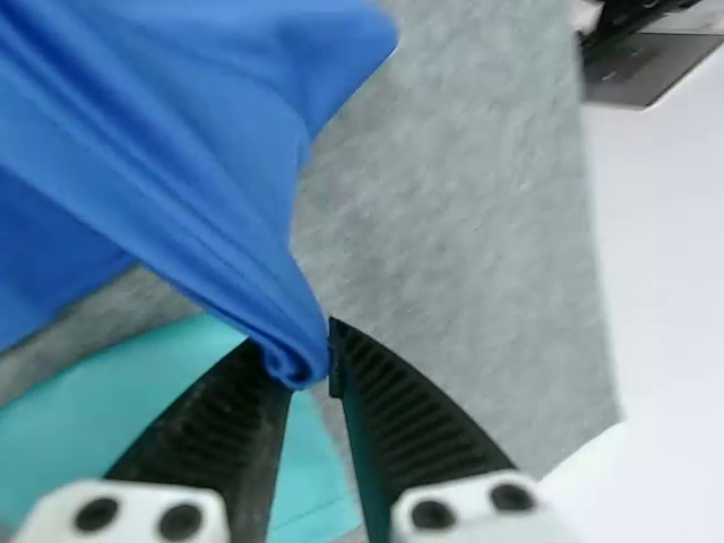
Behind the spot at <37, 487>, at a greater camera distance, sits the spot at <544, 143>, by 12.2 centimeters.
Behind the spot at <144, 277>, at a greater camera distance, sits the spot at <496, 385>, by 17.4 centimeters.
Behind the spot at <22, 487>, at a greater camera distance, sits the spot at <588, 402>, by 26.7 centimeters.
